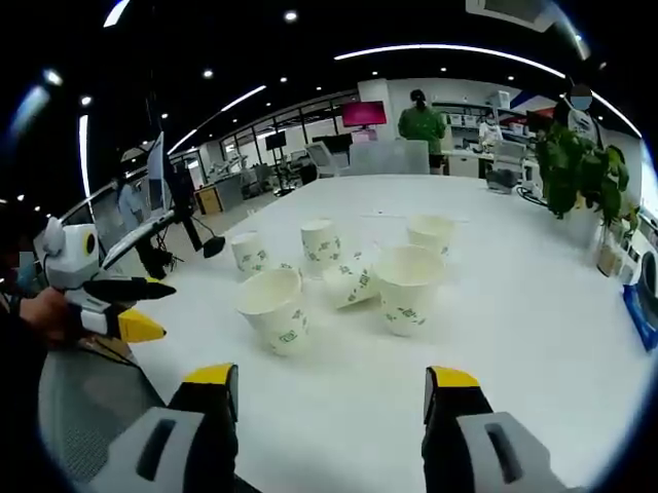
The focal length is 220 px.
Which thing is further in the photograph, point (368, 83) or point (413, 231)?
point (368, 83)

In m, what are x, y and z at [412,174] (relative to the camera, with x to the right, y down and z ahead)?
(0.432, -0.468, 1.006)

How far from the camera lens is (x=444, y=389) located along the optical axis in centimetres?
6.9

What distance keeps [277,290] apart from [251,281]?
0.031 meters

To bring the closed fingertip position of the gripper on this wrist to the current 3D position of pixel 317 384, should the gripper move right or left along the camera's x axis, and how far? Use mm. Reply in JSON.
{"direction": "left", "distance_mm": 25}

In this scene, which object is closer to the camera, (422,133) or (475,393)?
(475,393)

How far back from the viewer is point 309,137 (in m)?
4.998

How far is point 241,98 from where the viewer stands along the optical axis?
125.17 inches

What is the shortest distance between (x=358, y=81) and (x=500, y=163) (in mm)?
3692

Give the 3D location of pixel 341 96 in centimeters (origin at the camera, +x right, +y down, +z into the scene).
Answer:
(28.7, -415.3, 417.2)

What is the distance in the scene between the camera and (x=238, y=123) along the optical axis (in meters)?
4.827

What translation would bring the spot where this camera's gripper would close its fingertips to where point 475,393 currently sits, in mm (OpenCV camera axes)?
(47, -2, -67)

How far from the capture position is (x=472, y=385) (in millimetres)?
67

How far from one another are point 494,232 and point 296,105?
235.10 inches

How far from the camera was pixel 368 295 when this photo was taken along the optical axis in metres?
0.266

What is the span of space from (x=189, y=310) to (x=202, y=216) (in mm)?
5238

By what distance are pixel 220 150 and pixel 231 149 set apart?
0.371m

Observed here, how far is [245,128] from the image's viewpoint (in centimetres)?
504.6

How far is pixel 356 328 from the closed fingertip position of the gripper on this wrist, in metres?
0.128

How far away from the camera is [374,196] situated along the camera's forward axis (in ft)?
2.327

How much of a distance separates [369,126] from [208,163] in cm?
480.3

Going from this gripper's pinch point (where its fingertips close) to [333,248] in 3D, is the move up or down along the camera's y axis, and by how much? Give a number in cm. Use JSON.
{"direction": "up", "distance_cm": 7.9}

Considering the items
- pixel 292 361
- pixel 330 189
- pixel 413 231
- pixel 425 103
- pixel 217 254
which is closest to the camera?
pixel 292 361

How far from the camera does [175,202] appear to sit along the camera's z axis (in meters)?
0.599

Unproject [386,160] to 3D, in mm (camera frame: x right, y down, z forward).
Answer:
(300, -553, 1044)

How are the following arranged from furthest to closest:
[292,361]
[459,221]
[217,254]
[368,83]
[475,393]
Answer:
1. [368,83]
2. [217,254]
3. [459,221]
4. [292,361]
5. [475,393]

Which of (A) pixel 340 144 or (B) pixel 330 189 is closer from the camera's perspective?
(B) pixel 330 189
